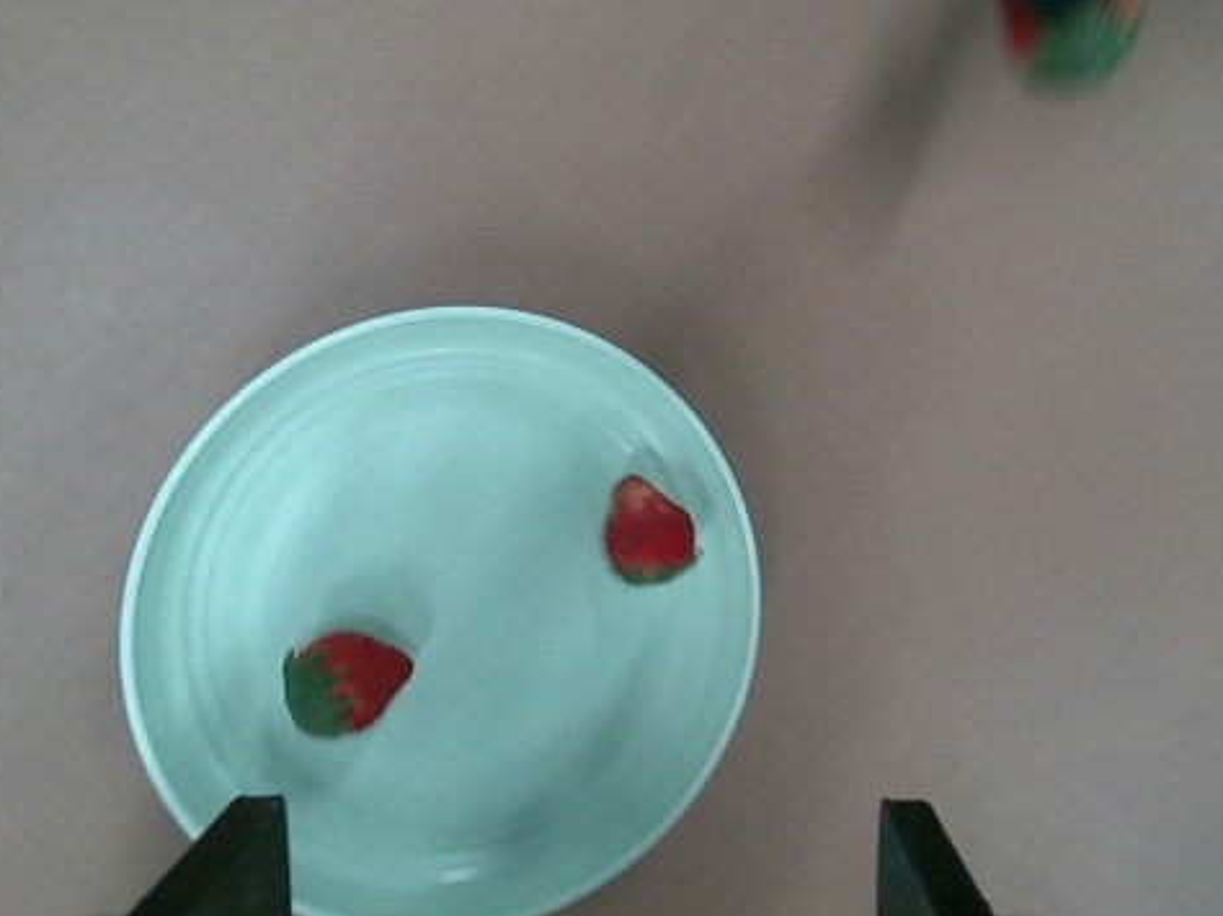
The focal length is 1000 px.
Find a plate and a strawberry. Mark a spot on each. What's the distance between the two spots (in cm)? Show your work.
Plate: at (403, 483), depth ≈ 32.2 cm
Strawberry: at (347, 674), depth ≈ 29.1 cm
Difference in the image plane ≈ 5.5 cm
Depth difference = 32.2 − 29.1 = 3.1 cm
Straight-line distance = √(difference in the image plane² + depth difference²) = √(5.5² + 3.1²) = 6.3 cm
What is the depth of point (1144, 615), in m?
0.442
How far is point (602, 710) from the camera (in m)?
0.346
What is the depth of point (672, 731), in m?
0.347
